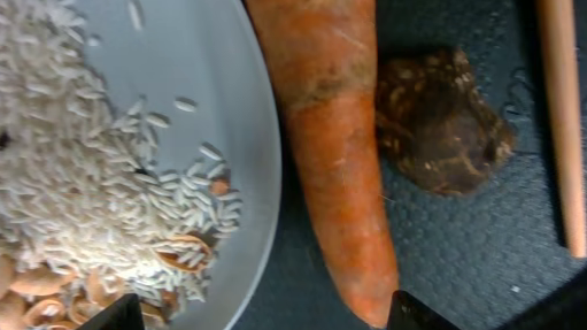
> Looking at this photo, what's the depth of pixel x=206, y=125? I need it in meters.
0.117 m
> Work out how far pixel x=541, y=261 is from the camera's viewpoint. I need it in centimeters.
12.8 cm
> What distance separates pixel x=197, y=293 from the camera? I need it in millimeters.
132 mm
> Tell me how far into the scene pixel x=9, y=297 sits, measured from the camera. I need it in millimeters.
127 mm
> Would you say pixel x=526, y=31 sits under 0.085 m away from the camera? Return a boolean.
false
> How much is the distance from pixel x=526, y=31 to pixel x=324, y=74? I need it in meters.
0.063 m
